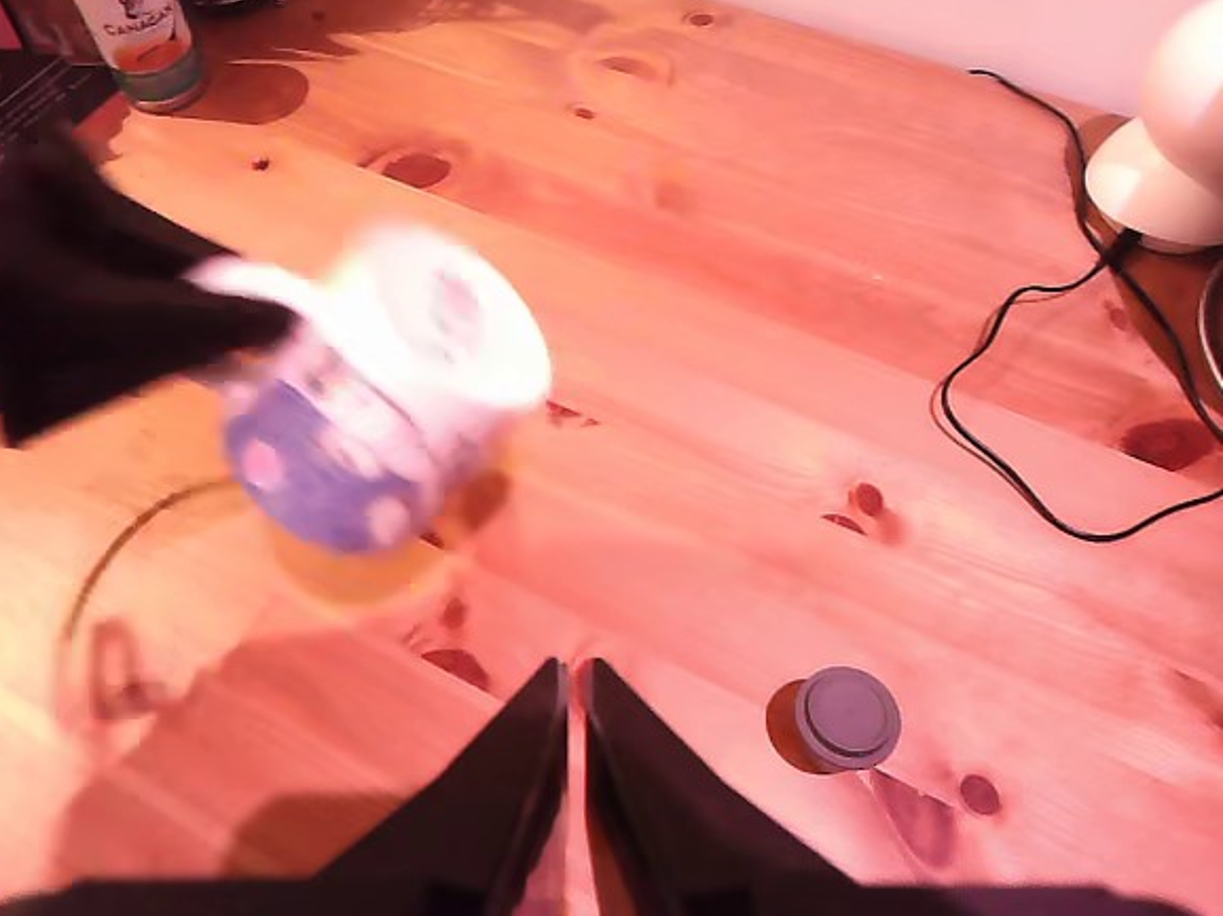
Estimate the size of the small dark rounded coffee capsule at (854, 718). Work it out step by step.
Actual size ≈ 3.5 cm
Endpoints: (796, 718), (900, 718)
Size in the image = 900 - 796 = 104 px
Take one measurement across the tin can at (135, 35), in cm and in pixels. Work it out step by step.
Actual size ≈ 5.2 cm
Endpoints: (99, 52), (182, 15)
Size in the image = sqrt((182 - 99)^2 + (52 - 15)^2) = 91 px
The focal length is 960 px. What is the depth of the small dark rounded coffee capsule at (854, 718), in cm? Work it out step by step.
Depth = focal length * actual size / size in the image = 960 * 3.5 / 104 = 32.3 cm
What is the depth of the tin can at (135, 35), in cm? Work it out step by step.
Depth = focal length * actual size / size in the image = 960 * 5.2 / 91 = 54.9 cm
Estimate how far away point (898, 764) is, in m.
0.369
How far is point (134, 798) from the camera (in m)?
0.375
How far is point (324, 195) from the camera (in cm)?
54.3
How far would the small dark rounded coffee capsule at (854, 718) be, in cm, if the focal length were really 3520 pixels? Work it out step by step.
Depth = focal length * actual size / size in the image = 3520 * 3.5 / 104 = 118.5 cm
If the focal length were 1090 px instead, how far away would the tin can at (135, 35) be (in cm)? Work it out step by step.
Depth = focal length * actual size / size in the image = 1090 * 5.2 / 91 = 62.3 cm
